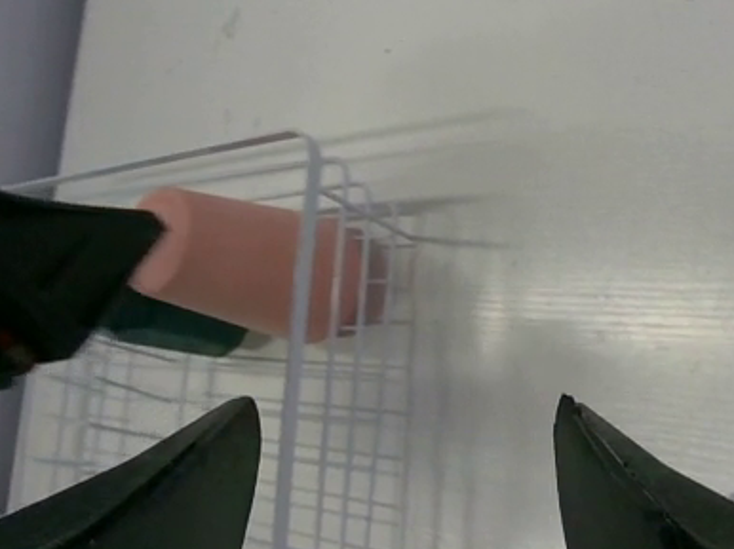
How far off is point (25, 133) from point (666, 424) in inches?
28.72

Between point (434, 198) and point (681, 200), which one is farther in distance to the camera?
point (434, 198)

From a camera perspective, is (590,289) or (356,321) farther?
(356,321)

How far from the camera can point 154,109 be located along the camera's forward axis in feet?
2.349

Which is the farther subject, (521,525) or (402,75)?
(402,75)

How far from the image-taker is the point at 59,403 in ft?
2.410

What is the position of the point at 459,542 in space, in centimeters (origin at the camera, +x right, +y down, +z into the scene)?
(5.5, 16.0, 43.3)

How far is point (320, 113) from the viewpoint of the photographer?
0.574 m

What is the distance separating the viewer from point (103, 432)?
0.682 meters

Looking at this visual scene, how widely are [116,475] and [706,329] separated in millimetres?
334

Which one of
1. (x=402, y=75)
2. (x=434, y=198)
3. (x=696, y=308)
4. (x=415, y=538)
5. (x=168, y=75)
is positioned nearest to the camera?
(x=696, y=308)

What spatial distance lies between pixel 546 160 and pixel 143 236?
235mm

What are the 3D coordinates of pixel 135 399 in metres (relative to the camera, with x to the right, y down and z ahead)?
(-0.200, 0.110, 0.660)

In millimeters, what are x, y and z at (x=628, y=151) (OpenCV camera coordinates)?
(146, -69, 411)

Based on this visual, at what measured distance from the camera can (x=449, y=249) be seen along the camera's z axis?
0.477 m

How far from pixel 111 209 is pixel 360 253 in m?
0.196

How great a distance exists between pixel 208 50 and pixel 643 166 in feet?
1.390

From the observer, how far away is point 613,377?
1.286ft

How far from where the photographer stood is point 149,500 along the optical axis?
94mm

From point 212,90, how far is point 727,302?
47.0cm

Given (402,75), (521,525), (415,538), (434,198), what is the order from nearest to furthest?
1. (521,525)
2. (415,538)
3. (434,198)
4. (402,75)

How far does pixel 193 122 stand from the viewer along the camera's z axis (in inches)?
26.58

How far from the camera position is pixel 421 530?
0.451m
